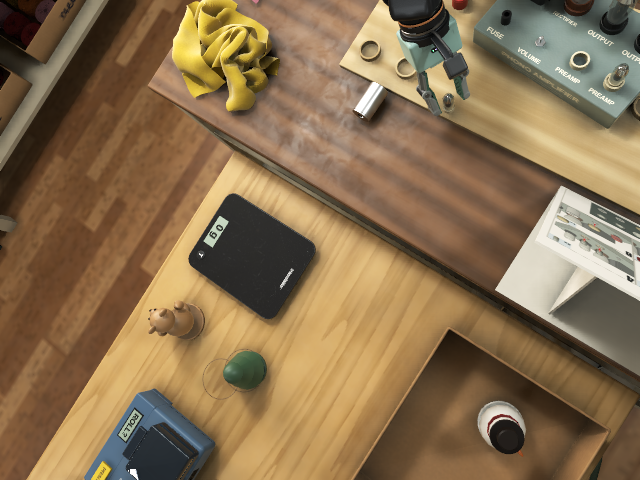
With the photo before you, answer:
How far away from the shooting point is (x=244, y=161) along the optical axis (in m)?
1.03

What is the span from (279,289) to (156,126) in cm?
136.1

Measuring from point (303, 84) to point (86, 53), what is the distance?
1681 millimetres

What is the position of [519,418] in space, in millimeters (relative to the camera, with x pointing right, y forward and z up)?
(306, 779, -273)

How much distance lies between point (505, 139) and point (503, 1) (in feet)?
0.72

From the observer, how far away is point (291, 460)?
2.998 ft

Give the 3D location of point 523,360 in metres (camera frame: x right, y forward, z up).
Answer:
(0.338, 0.845, -0.200)

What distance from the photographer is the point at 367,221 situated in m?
1.09

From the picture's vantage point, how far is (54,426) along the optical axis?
1.95m

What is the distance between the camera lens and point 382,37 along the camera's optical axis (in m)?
0.90

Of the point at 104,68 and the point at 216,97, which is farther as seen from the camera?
the point at 104,68

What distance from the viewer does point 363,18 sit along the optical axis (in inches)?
36.57

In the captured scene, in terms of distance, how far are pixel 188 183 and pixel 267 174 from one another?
104.4 centimetres

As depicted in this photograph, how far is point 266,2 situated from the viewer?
0.99m

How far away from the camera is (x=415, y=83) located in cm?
87.2

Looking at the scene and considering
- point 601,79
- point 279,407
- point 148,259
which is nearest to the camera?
point 601,79

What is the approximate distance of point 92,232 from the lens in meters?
2.05

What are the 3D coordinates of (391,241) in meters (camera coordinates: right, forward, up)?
(0.194, 1.381, -0.004)

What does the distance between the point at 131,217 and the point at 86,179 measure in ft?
0.92

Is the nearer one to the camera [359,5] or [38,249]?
[359,5]

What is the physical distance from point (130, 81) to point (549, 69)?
1807 millimetres

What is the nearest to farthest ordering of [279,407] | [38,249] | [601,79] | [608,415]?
[601,79], [608,415], [279,407], [38,249]

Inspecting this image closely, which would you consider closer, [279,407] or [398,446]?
[398,446]
